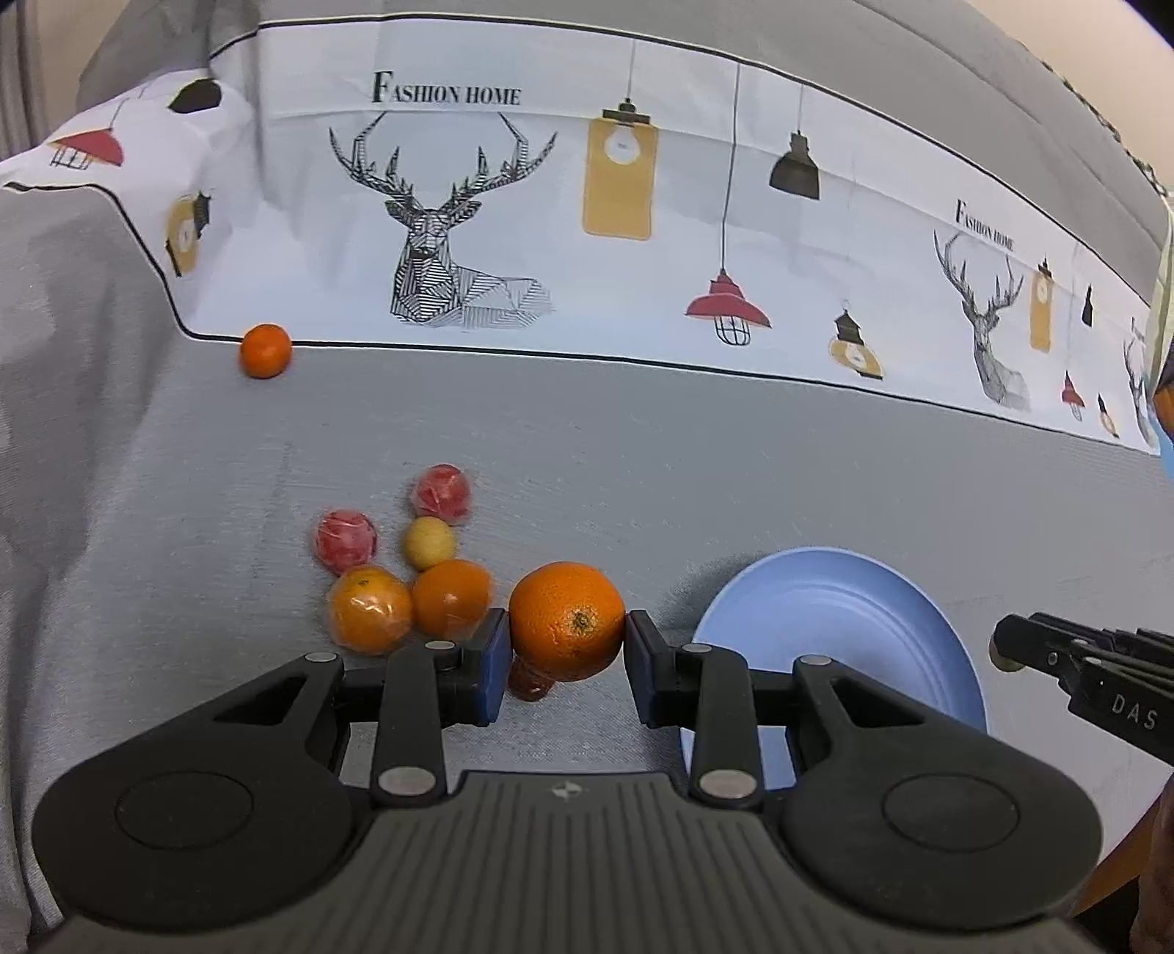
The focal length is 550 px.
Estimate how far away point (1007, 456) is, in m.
0.435
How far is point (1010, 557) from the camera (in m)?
0.349
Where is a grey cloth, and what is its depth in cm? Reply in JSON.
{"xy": [165, 485], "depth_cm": 25.7}
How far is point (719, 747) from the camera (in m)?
0.068
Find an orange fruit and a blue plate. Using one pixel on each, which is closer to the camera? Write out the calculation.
Orange fruit: pixel (564, 610), depth: about 14.6 cm
Blue plate: pixel (841, 604), depth: about 28.8 cm
Depths: 14.6 < 28.8
Answer: orange fruit
